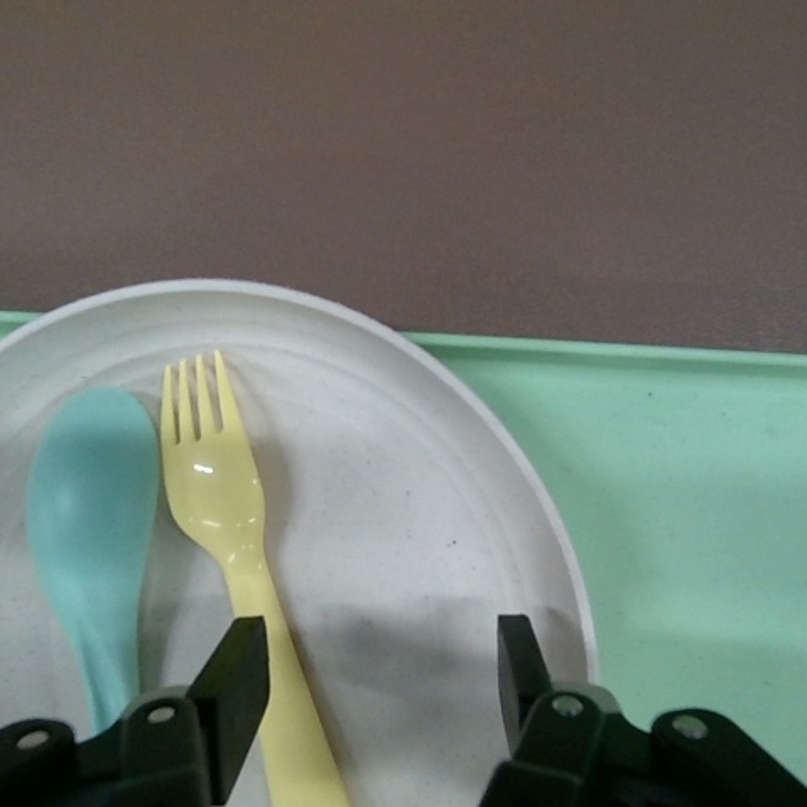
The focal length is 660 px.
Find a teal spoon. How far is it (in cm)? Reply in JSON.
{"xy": [92, 524], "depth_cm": 16.2}
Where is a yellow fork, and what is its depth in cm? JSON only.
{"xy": [232, 532], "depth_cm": 17.4}
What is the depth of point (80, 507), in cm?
16.1
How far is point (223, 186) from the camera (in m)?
0.194
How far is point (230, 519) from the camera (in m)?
0.174
